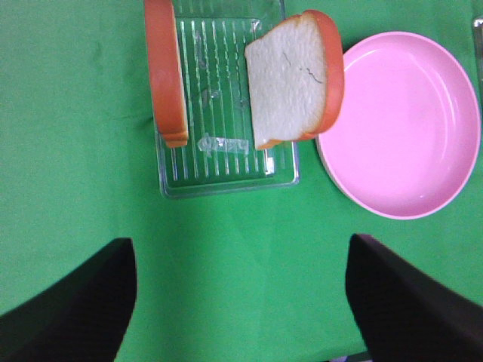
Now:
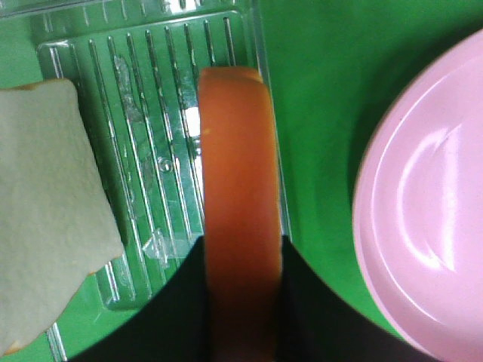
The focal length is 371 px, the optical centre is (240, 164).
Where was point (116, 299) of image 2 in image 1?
[175, 178]
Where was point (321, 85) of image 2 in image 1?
hidden
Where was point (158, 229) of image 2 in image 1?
[206, 133]
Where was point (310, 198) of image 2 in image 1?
hidden
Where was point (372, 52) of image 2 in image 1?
hidden
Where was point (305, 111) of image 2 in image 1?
hidden
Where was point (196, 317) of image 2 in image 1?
on the gripper
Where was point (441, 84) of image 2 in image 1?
[350, 64]
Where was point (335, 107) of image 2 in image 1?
hidden
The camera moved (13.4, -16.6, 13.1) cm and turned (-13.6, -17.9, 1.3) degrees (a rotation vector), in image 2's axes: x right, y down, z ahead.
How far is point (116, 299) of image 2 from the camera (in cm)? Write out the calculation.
Match in image 1: (175, 178)
Lens distortion: small
Without the rotation = (175, 178) rotated by (13.6, 17.9, -1.3) degrees = (292, 89)
Disparity in y = 89 − 299 = -210 px
Pixels from centre = 89 − 164 = -75 px
Depth = (focal length × move down − pixels from centre × move ahead) / disparity = (371 × (-16.6) − (-75) × 13.1) / (-210) = (-6158.6 − (-982.5)) / (-210) = -5176.1 / (-210) = 24.6 cm
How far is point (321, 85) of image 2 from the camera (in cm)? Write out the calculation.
Match in image 1: hidden, so can't triangulate
Depth ≈ 21.1 cm
